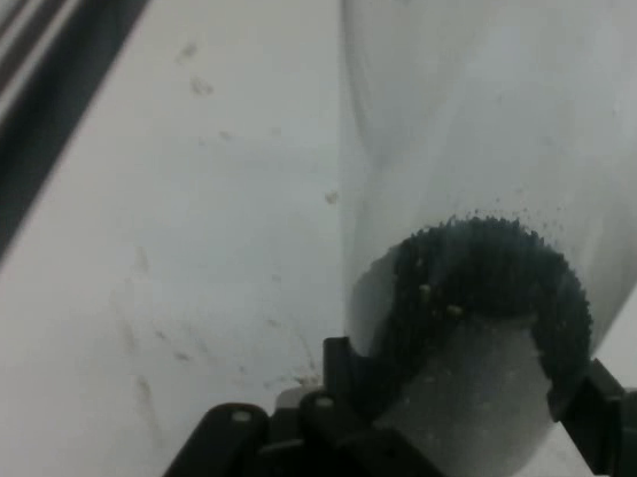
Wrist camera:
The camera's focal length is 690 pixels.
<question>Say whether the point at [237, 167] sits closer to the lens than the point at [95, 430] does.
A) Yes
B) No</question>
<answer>B)</answer>
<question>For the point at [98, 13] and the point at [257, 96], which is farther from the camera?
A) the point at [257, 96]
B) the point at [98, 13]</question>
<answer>B)</answer>
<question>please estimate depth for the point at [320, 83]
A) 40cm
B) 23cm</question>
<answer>A)</answer>
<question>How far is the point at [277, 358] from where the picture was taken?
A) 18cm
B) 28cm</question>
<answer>B)</answer>
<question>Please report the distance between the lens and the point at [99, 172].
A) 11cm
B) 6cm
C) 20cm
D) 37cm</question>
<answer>D)</answer>
